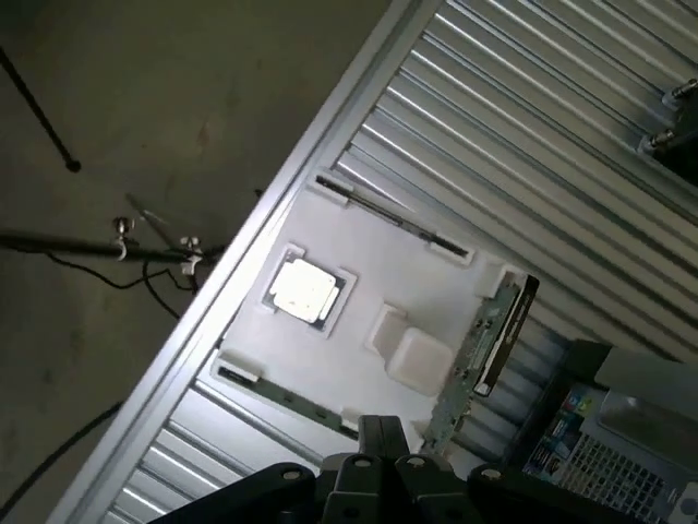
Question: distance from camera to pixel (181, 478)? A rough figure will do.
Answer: Looks like 35 cm.

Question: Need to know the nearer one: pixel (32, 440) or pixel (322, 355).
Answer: Pixel (322, 355) is nearer.

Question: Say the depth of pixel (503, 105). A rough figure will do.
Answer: 38 cm.

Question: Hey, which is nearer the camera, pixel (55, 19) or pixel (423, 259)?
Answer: Pixel (423, 259), by the look of it.

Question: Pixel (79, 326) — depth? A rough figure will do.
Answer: 119 cm.

